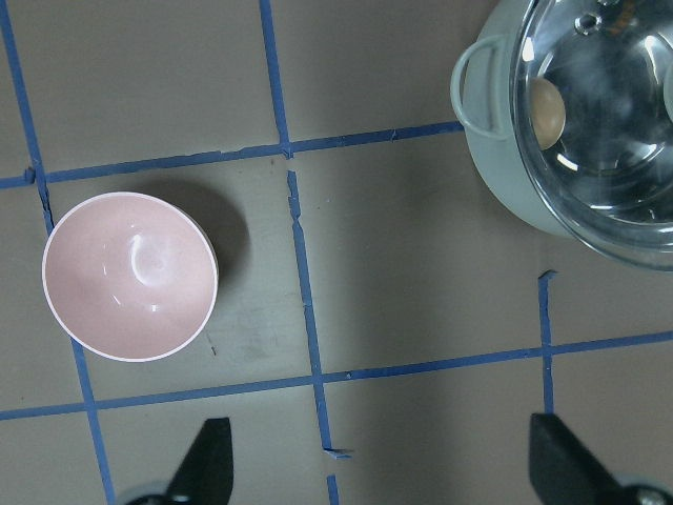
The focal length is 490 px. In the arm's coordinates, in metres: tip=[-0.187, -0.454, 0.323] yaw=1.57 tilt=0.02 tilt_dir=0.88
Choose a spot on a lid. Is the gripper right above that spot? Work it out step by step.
Lid: pixel (592, 83)
Spot straight below the gripper: (348, 269)
Offset right in the image ≈ 0.214 m
Offset up in the image ≈ 0.166 m
Image right, in the arm's axes = (cos(yaw), sin(yaw)) = (cos(1.57), sin(1.57)) = (0.001, 1.000)
Image up, in the arm's axes = (-sin(yaw), cos(yaw)) = (-1.000, 0.001)
Move = offset right × image right + offset up × image up = 0.214 × (0.001, 1.000) + 0.166 × (-1.000, 0.001) = (-0.166, 0.214) m
New position = tip + move = (-0.187, -0.454) + (-0.166, 0.214) = (-0.353, -0.240) m
Length of the move = √((-0.166)² + 0.214²) = 0.271 m
Lined up (within 0.02 m)? 0.271 ≥ 0.02, so no
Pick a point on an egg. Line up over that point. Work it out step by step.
Egg: pixel (548, 107)
Spot straight below the gripper: (348, 269)
Offset right in the image ≈ 0.159 m
Offset up in the image ≈ 0.140 m
Image right, in the arm's axes = (cos(yaw), sin(yaw)) = (cos(1.57), sin(1.57)) = (0.001, 1.000)
Image up, in the arm's axes = (-sin(yaw), cos(yaw)) = (-1.000, 0.001)
Move = offset right × image right + offset up × image up = 0.159 × (0.001, 1.000) + 0.140 × (-1.000, 0.001) = (-0.140, 0.159) m
New position = tip + move = (-0.187, -0.454) + (-0.140, 0.159) = (-0.327, -0.295) m
Length of the move = √((-0.140)² + 0.159²) = 0.212 m
Lined up before the move (within 0.02 m)? 0.212 ≥ 0.02, so no
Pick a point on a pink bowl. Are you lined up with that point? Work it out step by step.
Pink bowl: pixel (129, 265)
Spot straight below the gripper: (348, 269)
Offset right in the image ≈ -0.211 m
Offset up in the image ≈ 0.010 m
Image right, in the arm's axes = (cos(yaw), sin(yaw)) = (cos(1.57), sin(1.57)) = (0.001, 1.000)
Image up, in the arm's axes = (-sin(yaw), cos(yaw)) = (-1.000, 0.001)
Move = offset right × image right + offset up × image up = -0.211 × (0.001, 1.000) + 0.010 × (-1.000, 0.001) = (-0.010, -0.211) m
New position = tip + move = (-0.187, -0.454) + (-0.010, -0.211) = (-0.197, -0.665) m
Length of the move = √((-0.010)² + (-0.211)²) = 0.211 m
Lined up (within 0.02 m)? 0.211 ≥ 0.02, so no
